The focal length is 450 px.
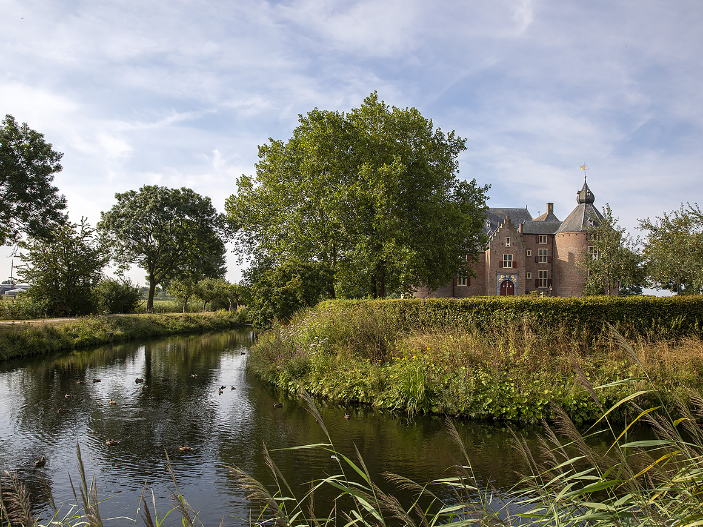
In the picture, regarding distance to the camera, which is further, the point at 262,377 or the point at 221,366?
the point at 221,366

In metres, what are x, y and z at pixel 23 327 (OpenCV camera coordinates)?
(-14.31, 2.78, 19.34)

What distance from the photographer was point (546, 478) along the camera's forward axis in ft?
19.3

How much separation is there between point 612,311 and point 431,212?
37.6 ft

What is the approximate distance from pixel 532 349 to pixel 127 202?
35849 millimetres

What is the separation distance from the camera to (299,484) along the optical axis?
20.7 feet

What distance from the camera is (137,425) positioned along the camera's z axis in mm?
9259

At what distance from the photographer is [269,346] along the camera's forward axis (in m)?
15.6

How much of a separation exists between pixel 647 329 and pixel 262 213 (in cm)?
1975

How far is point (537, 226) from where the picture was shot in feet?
167

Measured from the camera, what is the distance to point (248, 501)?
19.8 feet

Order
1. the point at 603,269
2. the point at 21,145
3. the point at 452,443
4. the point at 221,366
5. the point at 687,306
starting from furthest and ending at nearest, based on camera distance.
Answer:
the point at 603,269 → the point at 21,145 → the point at 221,366 → the point at 687,306 → the point at 452,443

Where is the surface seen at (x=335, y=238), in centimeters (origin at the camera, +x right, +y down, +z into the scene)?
(-79, -122, 2187)

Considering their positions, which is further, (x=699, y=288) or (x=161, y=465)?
(x=699, y=288)

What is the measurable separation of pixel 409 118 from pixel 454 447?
19225mm

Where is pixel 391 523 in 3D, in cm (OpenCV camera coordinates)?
(48, 309, 537)

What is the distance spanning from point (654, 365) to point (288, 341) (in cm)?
1020

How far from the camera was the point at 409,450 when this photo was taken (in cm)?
787

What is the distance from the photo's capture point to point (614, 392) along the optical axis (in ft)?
30.5

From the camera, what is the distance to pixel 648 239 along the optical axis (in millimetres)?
29357

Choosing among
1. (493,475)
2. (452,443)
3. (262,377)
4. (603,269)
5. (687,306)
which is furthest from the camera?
(603,269)

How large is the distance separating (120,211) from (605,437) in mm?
37483

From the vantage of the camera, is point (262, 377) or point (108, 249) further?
point (108, 249)
